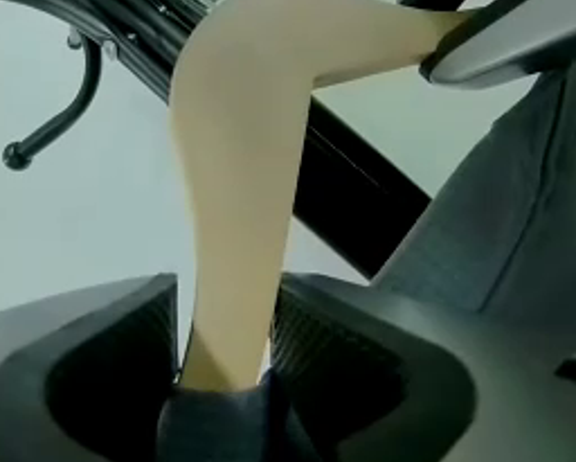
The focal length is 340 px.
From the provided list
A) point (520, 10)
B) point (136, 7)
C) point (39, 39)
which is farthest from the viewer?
point (39, 39)

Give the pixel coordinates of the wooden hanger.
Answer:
[232, 167]

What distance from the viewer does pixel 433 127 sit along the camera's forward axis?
53.0cm

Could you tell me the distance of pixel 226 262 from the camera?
101 millimetres

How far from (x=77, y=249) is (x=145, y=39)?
0.56 m

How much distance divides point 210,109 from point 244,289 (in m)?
0.05

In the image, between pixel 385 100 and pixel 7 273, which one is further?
pixel 7 273

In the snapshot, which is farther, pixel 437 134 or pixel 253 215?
pixel 437 134

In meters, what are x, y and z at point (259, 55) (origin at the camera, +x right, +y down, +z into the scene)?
(-0.008, -0.054, 0.096)

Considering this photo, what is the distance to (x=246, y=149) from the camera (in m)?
0.10

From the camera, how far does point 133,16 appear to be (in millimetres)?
130

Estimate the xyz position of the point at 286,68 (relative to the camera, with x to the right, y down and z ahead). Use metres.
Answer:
(0.001, -0.051, 0.100)

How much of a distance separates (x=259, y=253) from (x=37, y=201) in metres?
0.66

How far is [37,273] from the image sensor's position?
616mm

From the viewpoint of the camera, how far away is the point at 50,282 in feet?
2.03

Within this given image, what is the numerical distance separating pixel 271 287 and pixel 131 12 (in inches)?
5.56

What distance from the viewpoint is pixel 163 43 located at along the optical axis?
137 millimetres

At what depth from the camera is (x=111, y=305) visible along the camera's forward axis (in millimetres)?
78
